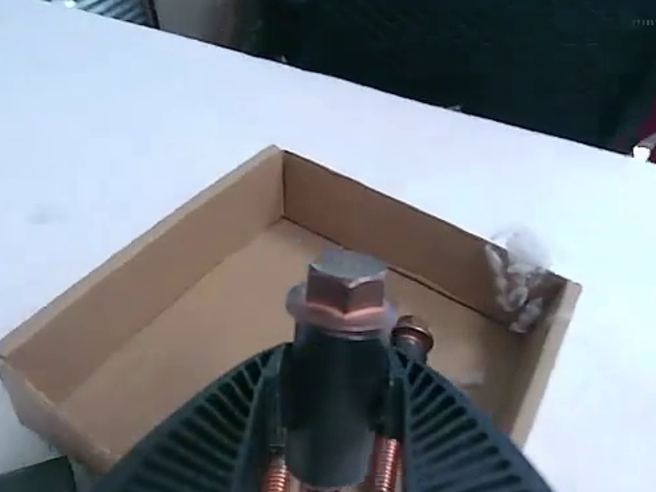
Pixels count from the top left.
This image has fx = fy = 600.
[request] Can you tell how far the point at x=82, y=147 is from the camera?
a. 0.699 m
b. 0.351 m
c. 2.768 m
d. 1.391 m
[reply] b. 0.351 m
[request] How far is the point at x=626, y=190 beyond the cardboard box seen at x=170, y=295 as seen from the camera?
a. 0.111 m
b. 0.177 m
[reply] a. 0.111 m
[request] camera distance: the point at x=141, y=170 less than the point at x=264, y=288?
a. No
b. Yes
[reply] a. No
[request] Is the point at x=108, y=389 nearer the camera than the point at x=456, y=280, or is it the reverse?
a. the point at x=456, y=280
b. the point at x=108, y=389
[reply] b. the point at x=108, y=389
